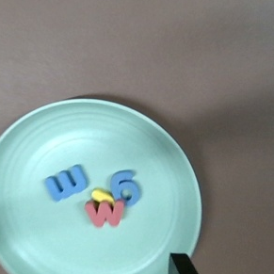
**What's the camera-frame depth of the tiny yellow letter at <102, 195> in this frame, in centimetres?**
33.5

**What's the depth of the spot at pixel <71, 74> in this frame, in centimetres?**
32.5

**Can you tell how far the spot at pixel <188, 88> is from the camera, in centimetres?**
32.6

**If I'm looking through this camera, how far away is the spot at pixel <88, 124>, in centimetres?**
32.4

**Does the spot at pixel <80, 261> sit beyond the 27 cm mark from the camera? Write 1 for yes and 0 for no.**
1

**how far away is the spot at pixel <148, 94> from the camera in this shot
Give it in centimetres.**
32.7

